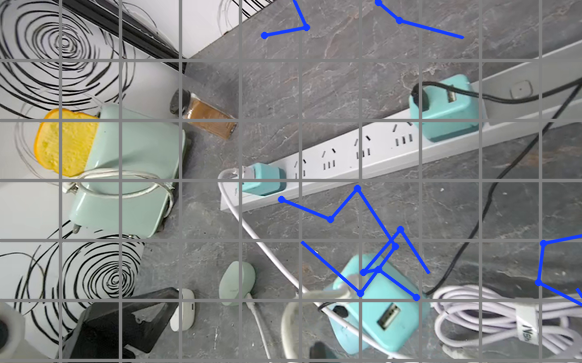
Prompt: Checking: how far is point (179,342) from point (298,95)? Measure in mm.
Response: about 359 mm

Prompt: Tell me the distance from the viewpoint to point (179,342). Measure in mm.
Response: about 375 mm

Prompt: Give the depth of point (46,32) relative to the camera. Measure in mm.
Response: about 601 mm

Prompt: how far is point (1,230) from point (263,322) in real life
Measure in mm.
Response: about 581 mm

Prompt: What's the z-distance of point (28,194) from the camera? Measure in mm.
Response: about 604 mm

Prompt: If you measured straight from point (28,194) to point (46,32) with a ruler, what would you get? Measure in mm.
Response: about 304 mm

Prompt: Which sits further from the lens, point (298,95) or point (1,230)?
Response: point (1,230)

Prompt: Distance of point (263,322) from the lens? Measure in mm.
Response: about 323 mm

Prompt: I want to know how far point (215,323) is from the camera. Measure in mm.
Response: about 355 mm

